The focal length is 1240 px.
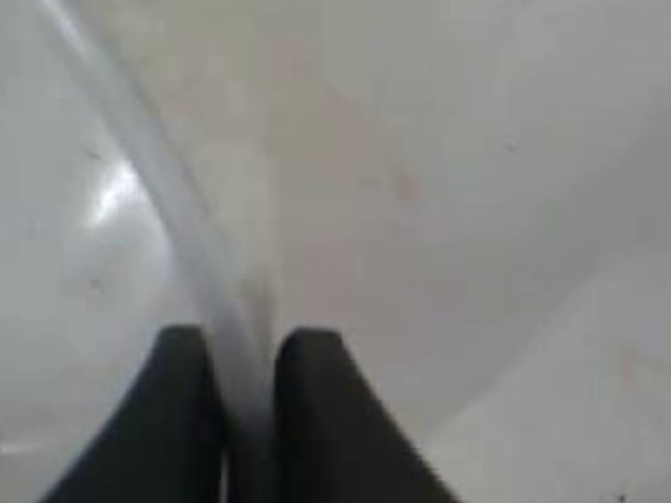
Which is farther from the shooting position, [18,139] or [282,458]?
[18,139]

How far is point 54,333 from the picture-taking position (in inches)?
6.91

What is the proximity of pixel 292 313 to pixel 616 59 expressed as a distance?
57 mm

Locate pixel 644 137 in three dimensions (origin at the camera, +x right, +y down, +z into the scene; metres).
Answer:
(0.036, -0.014, 0.149)

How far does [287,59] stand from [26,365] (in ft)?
0.200

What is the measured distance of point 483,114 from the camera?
152 mm

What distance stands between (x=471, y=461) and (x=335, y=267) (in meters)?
0.034

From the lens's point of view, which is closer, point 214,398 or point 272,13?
point 214,398

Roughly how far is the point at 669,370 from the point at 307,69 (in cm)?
5.9

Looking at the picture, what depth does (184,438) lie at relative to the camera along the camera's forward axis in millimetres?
94

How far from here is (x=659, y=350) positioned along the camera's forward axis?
163mm

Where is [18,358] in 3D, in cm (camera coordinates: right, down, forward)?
(-4.6, 1.5, 17.8)

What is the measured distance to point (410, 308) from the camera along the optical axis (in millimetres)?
168

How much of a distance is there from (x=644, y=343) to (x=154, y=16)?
2.91 inches

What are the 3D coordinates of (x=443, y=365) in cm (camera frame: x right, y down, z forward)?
(1.4, 1.5, 17.1)

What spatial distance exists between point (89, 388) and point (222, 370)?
75mm

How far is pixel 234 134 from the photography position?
0.159 m

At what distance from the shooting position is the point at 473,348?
16.9 centimetres

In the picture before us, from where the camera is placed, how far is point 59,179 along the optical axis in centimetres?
16.4

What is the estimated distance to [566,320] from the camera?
16.3cm
